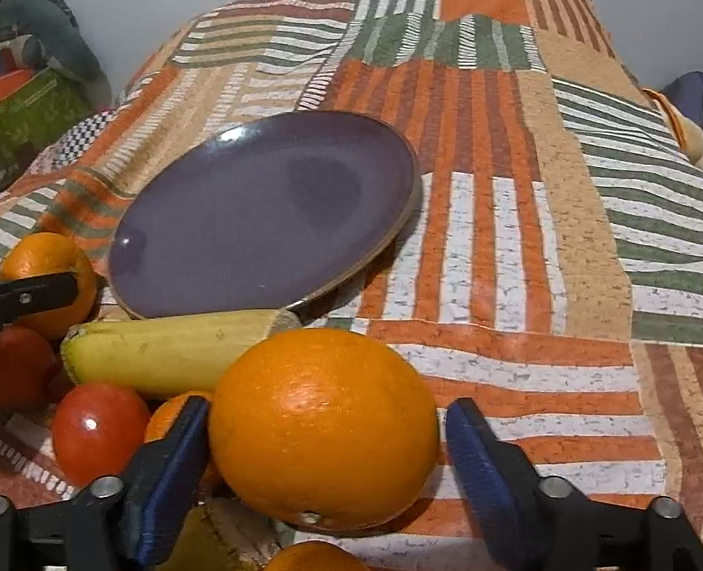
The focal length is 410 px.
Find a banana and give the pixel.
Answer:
(167, 352)

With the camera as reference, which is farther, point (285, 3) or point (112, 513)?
point (285, 3)

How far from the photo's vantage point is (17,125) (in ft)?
3.20

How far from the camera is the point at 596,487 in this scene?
0.10 m

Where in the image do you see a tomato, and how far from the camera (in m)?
(100, 429), 0.118 m

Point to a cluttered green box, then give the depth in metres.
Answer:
(13, 122), 0.956 metres

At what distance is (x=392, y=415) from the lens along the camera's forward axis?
94 millimetres

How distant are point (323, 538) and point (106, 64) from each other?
5.634 ft

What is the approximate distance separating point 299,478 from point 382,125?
8.83 inches

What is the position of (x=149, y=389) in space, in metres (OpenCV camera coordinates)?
(-0.077, 0.040, 0.141)

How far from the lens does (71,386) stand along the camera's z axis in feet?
0.56

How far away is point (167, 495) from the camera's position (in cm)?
7.1

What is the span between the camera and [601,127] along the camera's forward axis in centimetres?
27.5

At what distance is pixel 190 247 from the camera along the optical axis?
0.23m

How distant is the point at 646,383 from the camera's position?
5.15 inches

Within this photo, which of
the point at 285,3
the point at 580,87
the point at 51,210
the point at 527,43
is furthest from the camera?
the point at 285,3

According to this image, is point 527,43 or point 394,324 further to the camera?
point 527,43

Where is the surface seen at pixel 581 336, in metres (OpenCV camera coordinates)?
(0.094, 0.020, 0.149)

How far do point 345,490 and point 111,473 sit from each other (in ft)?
0.29

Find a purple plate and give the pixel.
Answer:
(267,216)

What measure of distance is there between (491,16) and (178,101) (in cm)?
36.4

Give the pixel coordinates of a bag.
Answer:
[694, 109]
